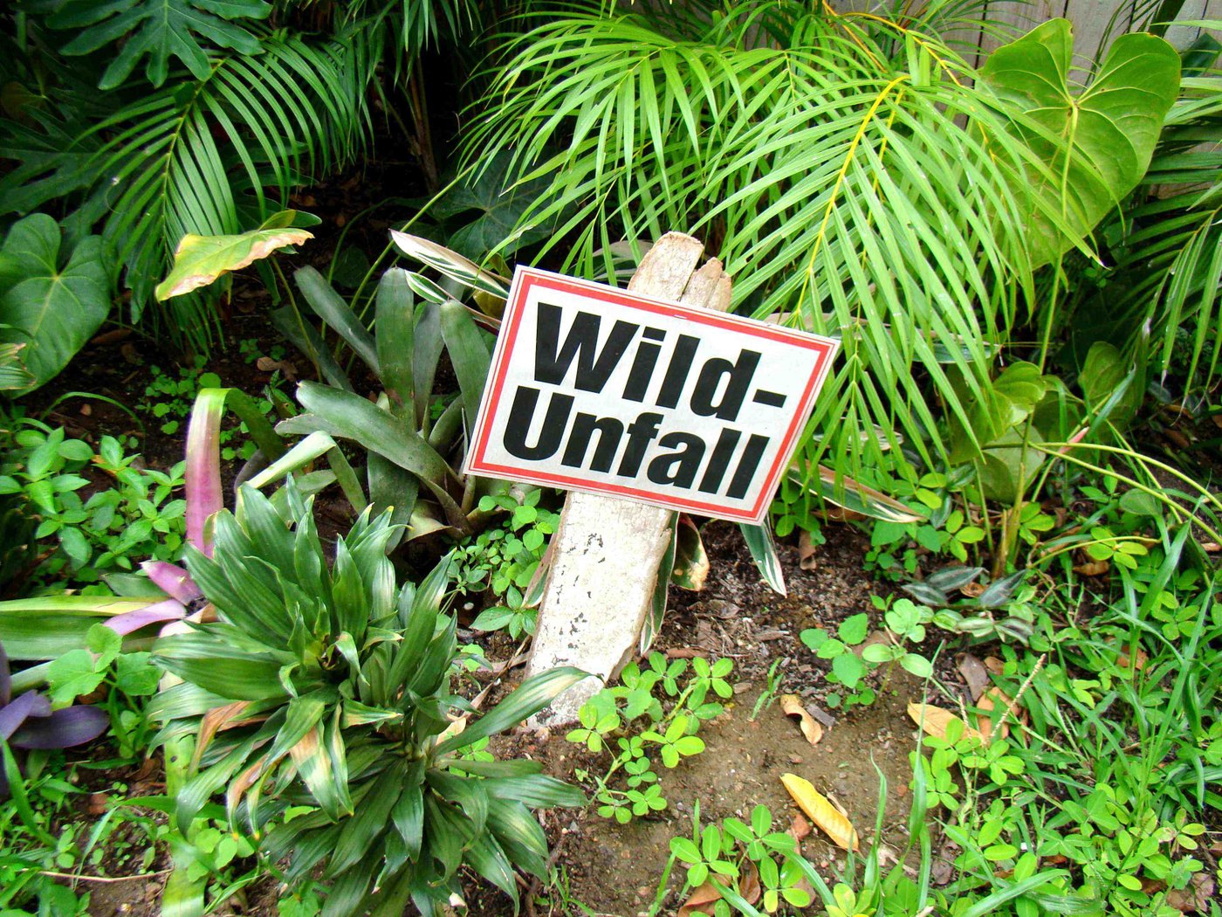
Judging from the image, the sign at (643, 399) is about 262 mm long.
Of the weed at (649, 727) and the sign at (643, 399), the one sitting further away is the weed.
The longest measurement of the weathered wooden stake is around 461 mm.
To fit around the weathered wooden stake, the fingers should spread 101 mm.
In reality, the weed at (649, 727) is 103 mm wide.
